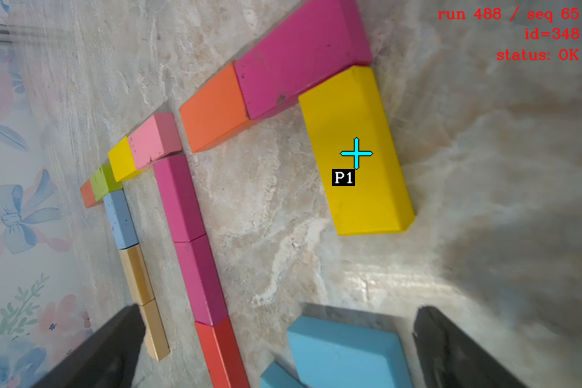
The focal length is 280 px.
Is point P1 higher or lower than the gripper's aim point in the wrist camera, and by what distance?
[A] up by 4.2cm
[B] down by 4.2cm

[A] up by 4.2cm

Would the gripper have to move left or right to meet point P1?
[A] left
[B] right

[B] right

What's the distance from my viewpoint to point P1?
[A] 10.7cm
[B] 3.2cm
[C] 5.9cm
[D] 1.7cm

[A] 10.7cm

